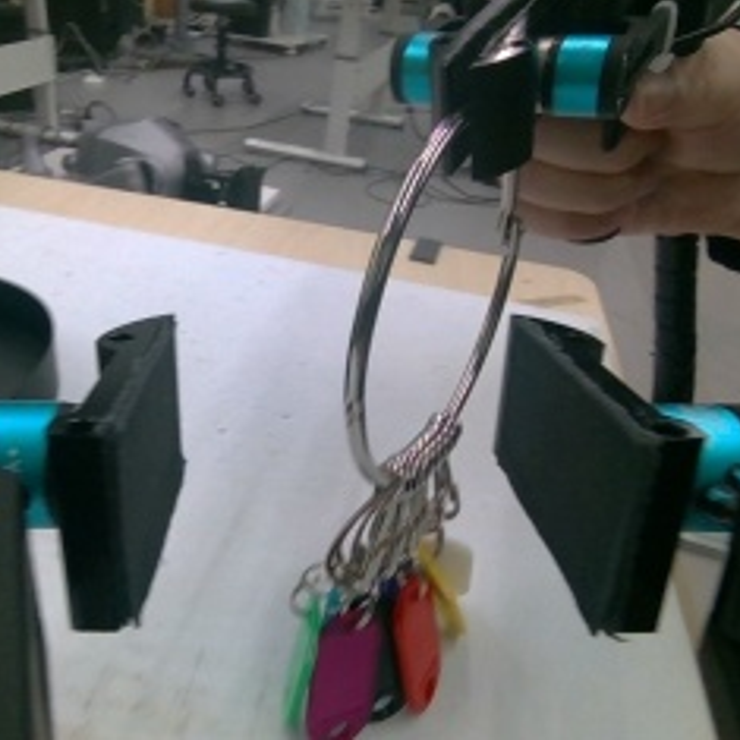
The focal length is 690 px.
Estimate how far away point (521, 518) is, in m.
0.29
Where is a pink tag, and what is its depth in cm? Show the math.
Position in the image: (341, 688)
Endpoints: (316, 670), (372, 678)
Size in pixels = √((372 − 316)² + (678 − 670)²) = 57 px
Real size ≈ 1.6 cm
Distance from the camera = focal length × real size ÷ size in pixels = 690 × 1.6 ÷ 57 = 19.4 cm
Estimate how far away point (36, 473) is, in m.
0.08
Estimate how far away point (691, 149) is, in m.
0.22
